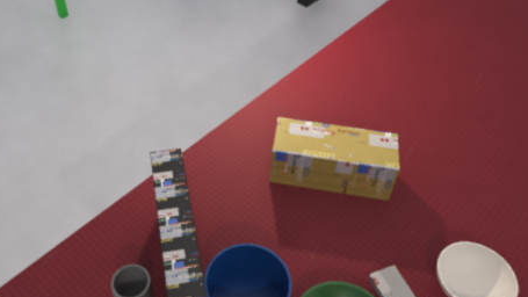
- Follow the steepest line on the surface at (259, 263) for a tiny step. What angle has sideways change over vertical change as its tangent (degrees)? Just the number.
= 4
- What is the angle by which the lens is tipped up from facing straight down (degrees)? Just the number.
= 42
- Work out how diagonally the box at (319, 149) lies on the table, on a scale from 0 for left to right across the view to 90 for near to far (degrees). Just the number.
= 8
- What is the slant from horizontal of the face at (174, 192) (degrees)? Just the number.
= 0
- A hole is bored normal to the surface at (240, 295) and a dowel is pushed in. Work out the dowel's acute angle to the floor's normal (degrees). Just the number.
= 0
